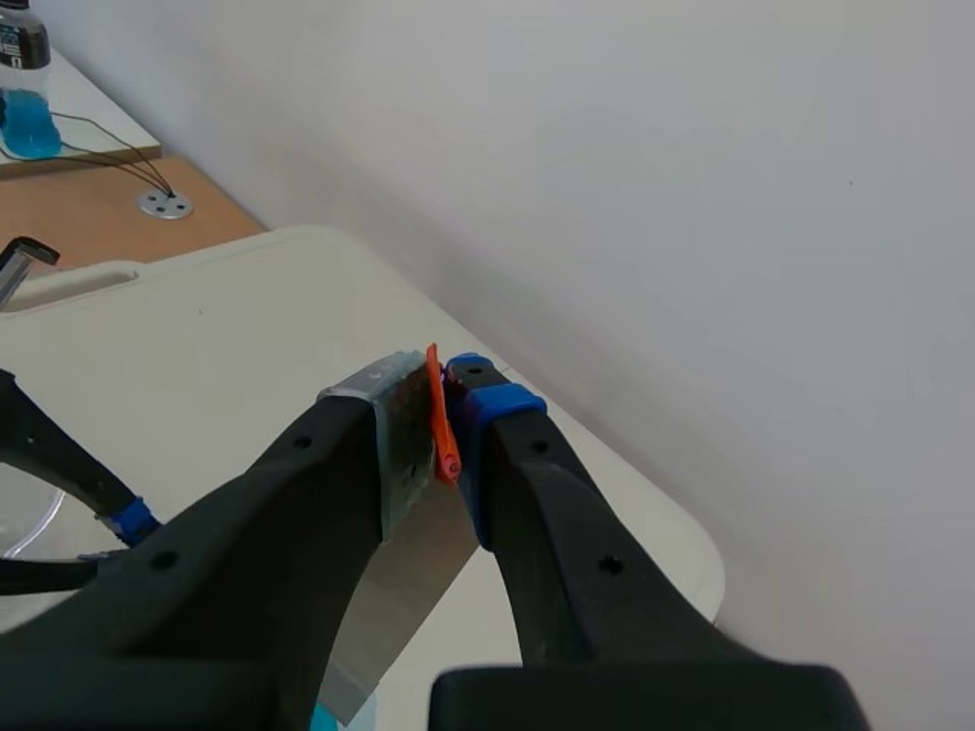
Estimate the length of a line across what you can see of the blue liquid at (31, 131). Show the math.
True span ≈ 9.3 cm
Edges: (31, 92), (31, 159)
Span in the image = 159 − 92 = 67 px
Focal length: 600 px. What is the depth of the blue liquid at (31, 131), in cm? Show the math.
Distance from the camera = focal length × true span ÷ span in the image = 600 × 9.3 ÷ 67 = 83.3 cm
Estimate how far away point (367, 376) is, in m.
0.113
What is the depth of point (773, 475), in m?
0.632
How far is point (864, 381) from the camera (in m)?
0.545
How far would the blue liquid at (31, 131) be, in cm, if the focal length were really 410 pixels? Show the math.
Distance from the camera = focal length × true span ÷ span in the image = 410 × 9.3 ÷ 67 = 56.9 cm
